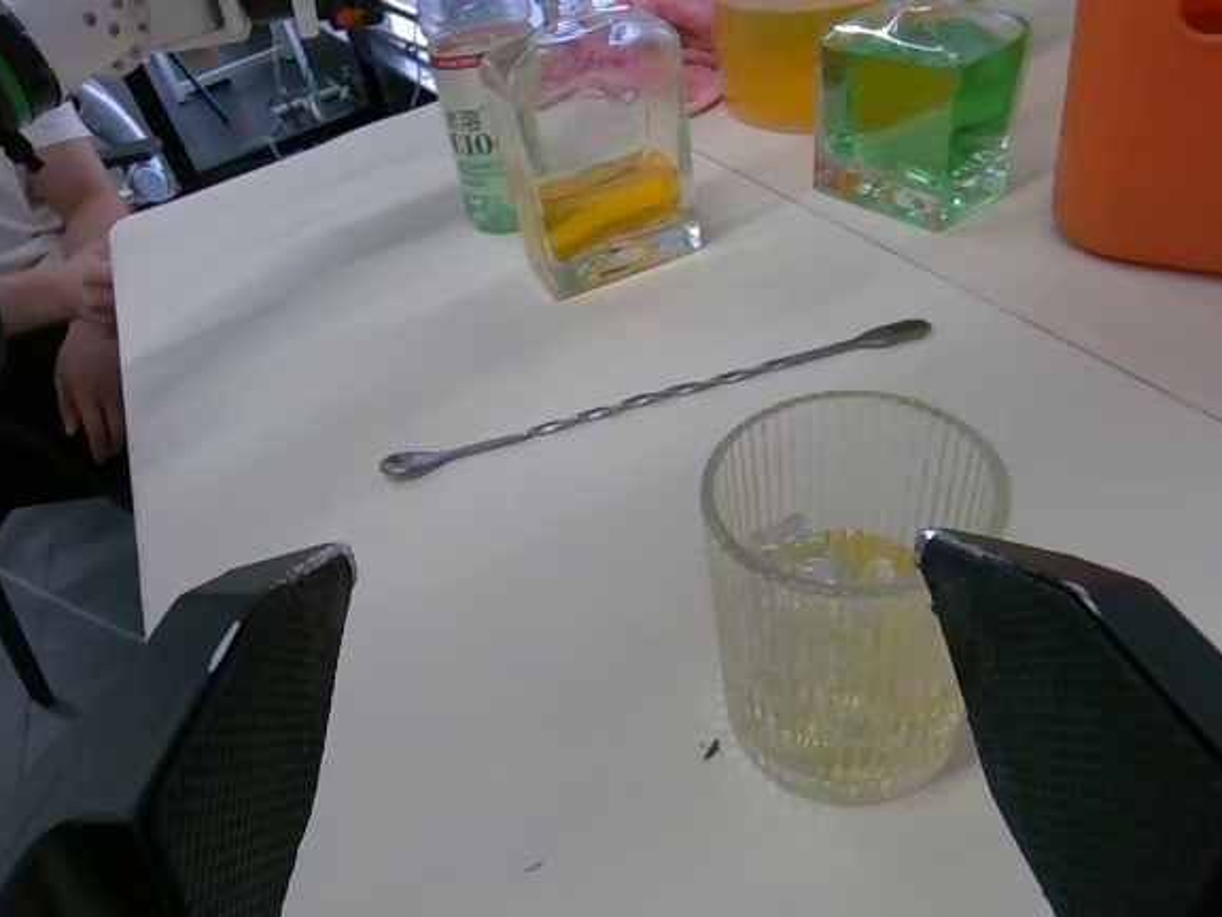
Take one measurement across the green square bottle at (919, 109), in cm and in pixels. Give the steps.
Real size: about 9.3 cm
Edges: (819, 94), (1008, 124)
Apparent size = sqrt((1008 - 819)^2 + (124 - 94)^2) = 191 px
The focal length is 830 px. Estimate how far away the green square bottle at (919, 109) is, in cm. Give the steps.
Depth = focal length * real size / apparent size = 830 * 9.3 / 191 = 40.4 cm
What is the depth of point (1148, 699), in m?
0.064
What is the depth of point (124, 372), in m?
0.488
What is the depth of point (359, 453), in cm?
38.0
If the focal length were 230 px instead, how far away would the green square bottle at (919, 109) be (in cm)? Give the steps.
Depth = focal length * real size / apparent size = 230 * 9.3 / 191 = 11.2 cm
